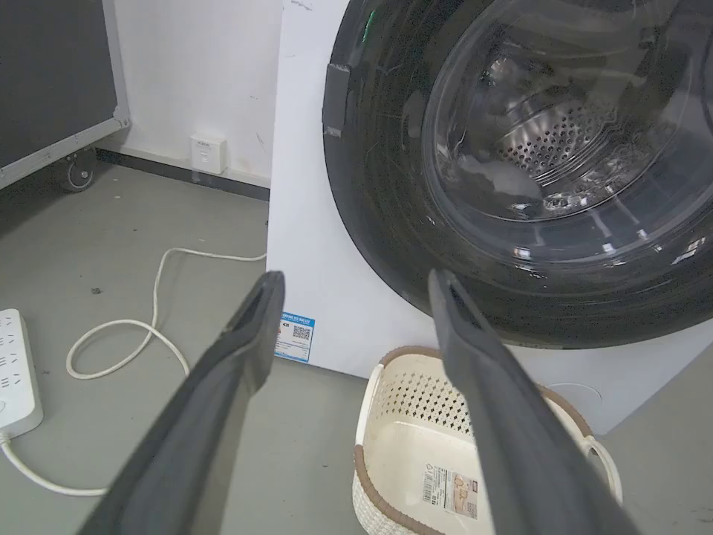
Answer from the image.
[request] So how far away from us is the washing machine door at (555, 319) in this picture?
(A) 0.427 meters (B) 0.665 meters (C) 0.176 meters (D) 0.274 meters
[reply] A
[request] Tell which is farther away: the surface at (24, 356) or the surface at (426, 163).
(A) the surface at (426, 163) (B) the surface at (24, 356)
[reply] B
[request] How far away from the viewer does the surface at (282, 122) sit?
(A) 0.224 meters (B) 0.383 meters
[reply] B
[request] Quick one: depth of the surface at (612, 151)?
(A) 0.377 meters (B) 0.206 meters
[reply] A
[request] How far are the surface at (396, 278) and the washing machine door at (555, 319) from each other?
(A) 0.063 meters (B) 0.036 meters (C) 0.111 meters (D) 0.194 meters
[reply] D
